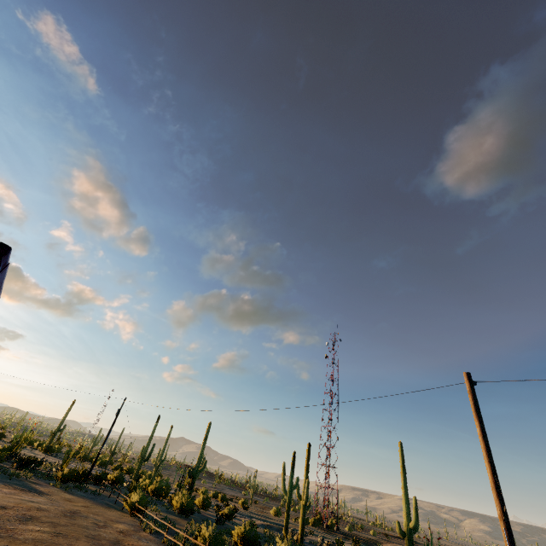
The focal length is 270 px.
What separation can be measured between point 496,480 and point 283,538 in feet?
107

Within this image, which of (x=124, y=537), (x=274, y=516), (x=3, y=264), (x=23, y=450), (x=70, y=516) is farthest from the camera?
(x=274, y=516)

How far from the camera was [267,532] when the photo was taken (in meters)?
32.2

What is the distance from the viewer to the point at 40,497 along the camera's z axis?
19.3 meters

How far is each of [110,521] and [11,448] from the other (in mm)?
28191

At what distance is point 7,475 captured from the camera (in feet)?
79.5

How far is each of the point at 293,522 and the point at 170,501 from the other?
47.9 meters

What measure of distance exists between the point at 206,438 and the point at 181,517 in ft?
33.6

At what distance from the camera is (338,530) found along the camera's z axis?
71750 millimetres

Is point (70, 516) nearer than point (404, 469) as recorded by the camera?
Yes

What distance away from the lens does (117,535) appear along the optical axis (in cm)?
1505

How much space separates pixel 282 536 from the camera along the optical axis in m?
32.6

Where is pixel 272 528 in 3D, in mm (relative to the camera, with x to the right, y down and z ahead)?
(-58, 34717, 37094)

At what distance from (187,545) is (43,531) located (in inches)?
332

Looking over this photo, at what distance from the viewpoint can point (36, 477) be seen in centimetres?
2688

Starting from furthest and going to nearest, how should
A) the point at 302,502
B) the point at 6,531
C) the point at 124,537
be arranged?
the point at 302,502 → the point at 124,537 → the point at 6,531

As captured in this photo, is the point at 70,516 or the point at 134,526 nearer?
the point at 70,516

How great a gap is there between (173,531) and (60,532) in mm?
11405

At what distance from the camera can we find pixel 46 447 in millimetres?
57406

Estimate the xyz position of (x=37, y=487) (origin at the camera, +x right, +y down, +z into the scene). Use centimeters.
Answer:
(-1958, 1781, 2266)

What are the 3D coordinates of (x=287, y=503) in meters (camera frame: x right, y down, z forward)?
(1.60, 26.31, 31.12)

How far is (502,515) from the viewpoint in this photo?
669 cm

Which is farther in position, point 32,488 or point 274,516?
point 274,516
